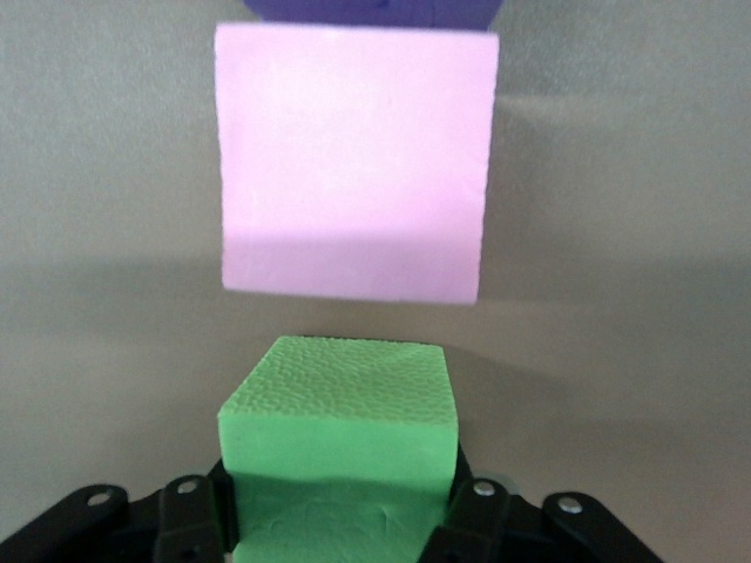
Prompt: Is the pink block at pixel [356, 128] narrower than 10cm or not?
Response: yes

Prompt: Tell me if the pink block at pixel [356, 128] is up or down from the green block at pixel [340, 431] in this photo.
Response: up

